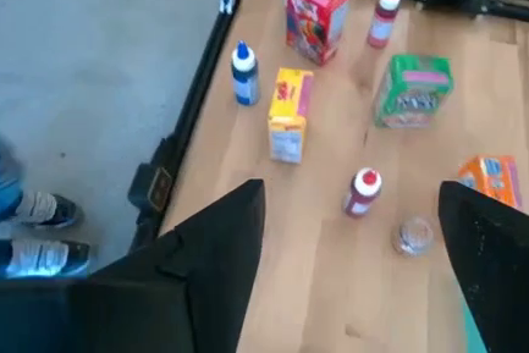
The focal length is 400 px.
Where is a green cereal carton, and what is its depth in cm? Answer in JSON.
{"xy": [414, 89], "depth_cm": 48.5}
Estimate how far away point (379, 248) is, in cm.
49.6
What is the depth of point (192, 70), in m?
1.583
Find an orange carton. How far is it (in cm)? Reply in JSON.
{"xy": [488, 174], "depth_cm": 41.8}
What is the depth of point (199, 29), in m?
1.680
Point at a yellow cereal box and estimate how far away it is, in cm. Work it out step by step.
Position in the image: (287, 119)
Endpoints: (269, 112), (306, 117)
Size in pixels = sqrt((306 - 269)^2 + (117 - 112)^2) = 37 px
Real size: about 4.1 cm
Depth = focal length * real size / size in pixels = 400 * 4.1 / 37 = 44.3 cm
